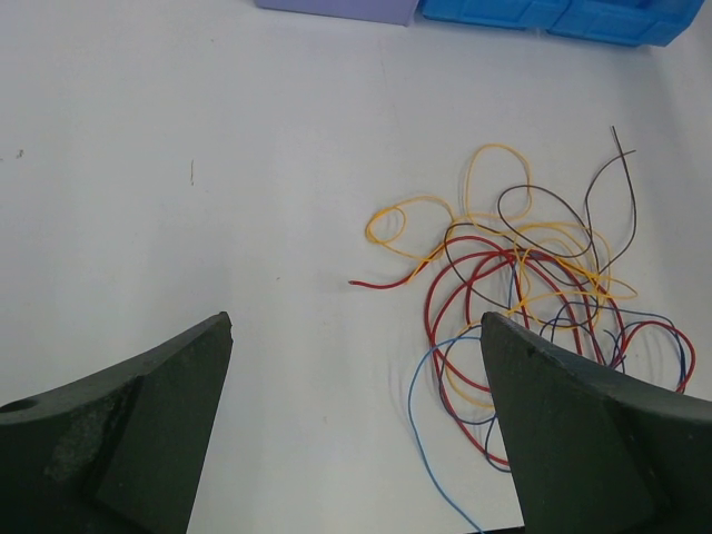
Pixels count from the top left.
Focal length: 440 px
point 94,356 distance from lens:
33.2 cm
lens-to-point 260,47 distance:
43.5 cm
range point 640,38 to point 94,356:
65.6 cm
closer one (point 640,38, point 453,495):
Point 453,495
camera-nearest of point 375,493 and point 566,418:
Point 566,418
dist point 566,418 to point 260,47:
45.3 cm
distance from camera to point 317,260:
38.7 cm
